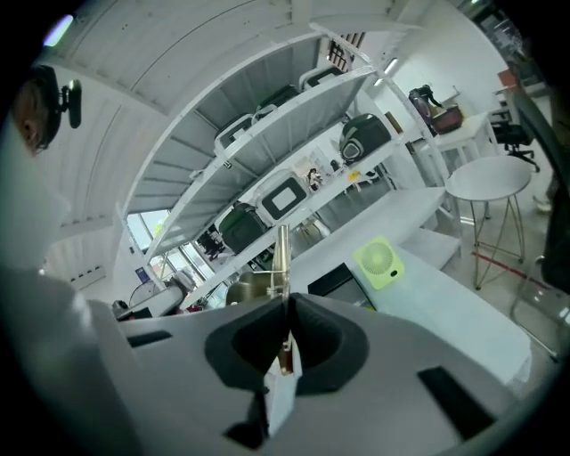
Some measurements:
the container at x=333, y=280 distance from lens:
0.511m
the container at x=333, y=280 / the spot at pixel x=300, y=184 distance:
0.518m
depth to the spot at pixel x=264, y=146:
0.691m
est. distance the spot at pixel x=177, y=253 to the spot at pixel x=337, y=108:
5.853m
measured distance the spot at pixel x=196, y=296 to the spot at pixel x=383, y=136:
1.567m
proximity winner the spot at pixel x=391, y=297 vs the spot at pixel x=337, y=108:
the spot at pixel x=391, y=297
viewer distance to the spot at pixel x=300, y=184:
0.728m
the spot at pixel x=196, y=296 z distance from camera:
0.680m
